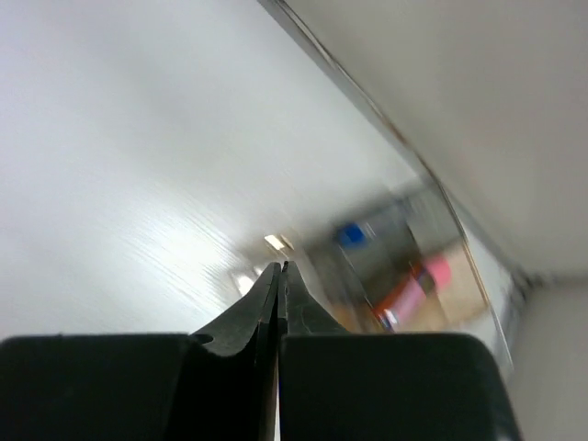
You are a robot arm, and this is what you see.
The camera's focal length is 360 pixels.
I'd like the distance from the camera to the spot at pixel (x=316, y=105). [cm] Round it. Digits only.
42
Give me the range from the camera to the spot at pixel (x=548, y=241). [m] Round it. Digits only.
0.51
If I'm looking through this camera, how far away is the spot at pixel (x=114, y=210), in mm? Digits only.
291
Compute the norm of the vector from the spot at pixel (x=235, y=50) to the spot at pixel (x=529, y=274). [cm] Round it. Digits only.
55
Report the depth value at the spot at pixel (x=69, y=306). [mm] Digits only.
264
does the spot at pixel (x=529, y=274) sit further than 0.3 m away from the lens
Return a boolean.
true
